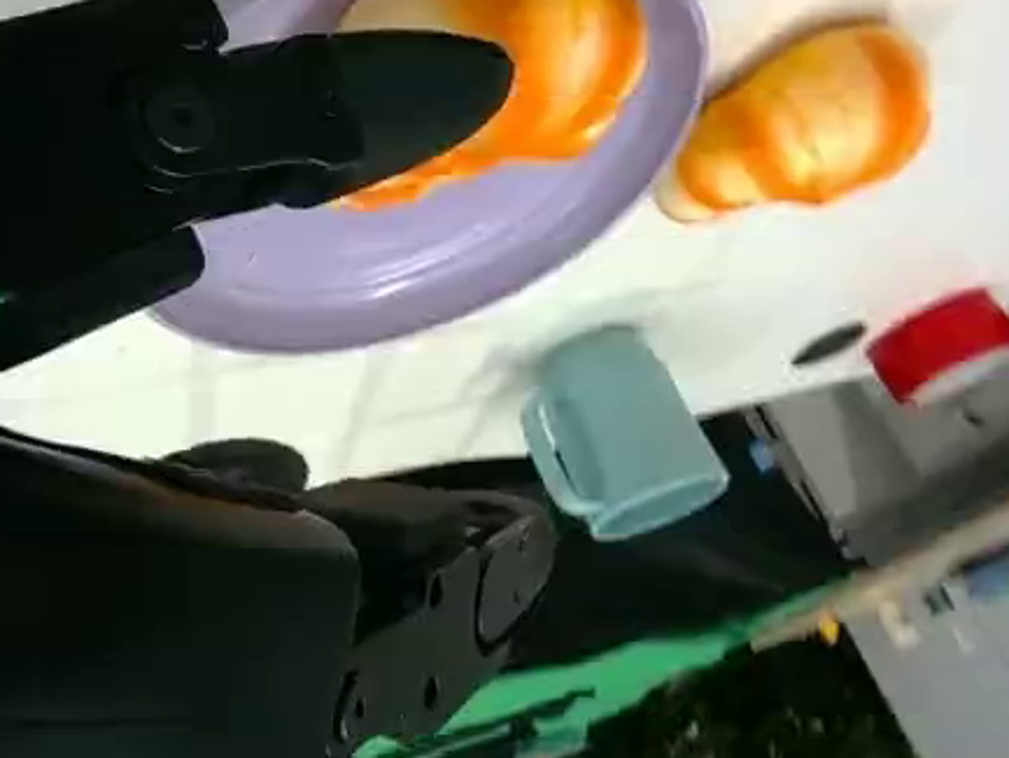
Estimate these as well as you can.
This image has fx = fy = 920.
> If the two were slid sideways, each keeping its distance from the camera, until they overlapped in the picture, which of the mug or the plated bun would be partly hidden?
the mug
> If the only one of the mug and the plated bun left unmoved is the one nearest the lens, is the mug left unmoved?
no
